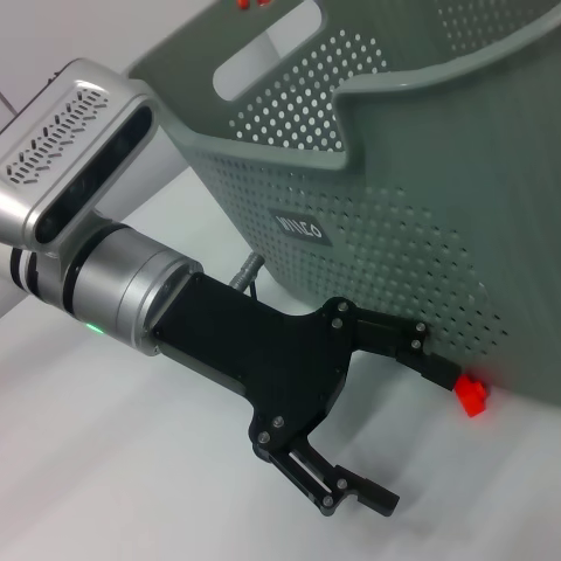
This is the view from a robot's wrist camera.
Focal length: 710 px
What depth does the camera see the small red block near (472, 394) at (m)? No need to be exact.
0.37 m
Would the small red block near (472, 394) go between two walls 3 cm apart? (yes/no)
yes
